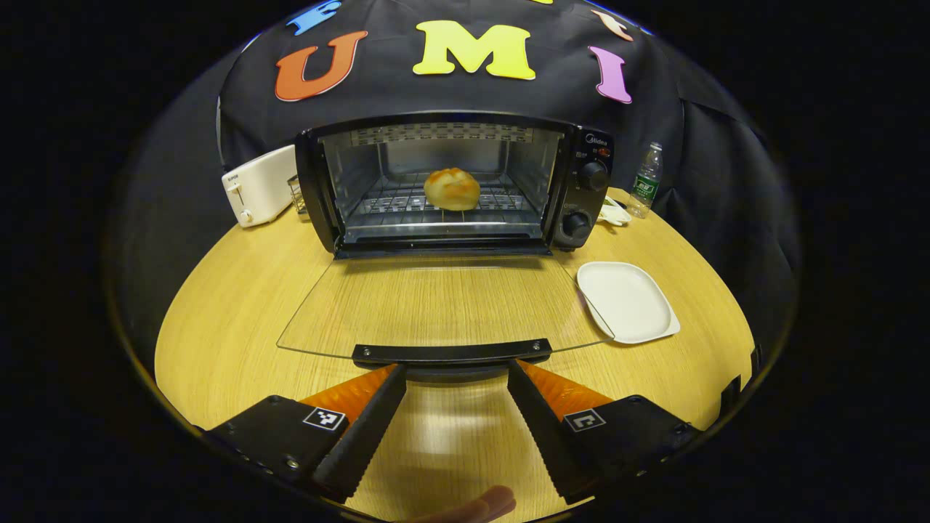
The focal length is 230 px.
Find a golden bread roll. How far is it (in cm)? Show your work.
Pixel: (452, 188)
Opposite edges: (423, 189), (479, 189)
Size in pixels = 479 - 423 = 56 px
Real size ≈ 6.5 cm
Depth = focal length × real size / size in pixels = 230 × 6.5 / 56 = 26.7 cm
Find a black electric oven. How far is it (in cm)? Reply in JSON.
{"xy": [581, 189], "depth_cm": 20.6}
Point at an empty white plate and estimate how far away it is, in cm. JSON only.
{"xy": [628, 301], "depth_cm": 22.3}
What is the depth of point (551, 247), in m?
0.274
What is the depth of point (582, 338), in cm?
19.5
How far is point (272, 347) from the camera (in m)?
0.170
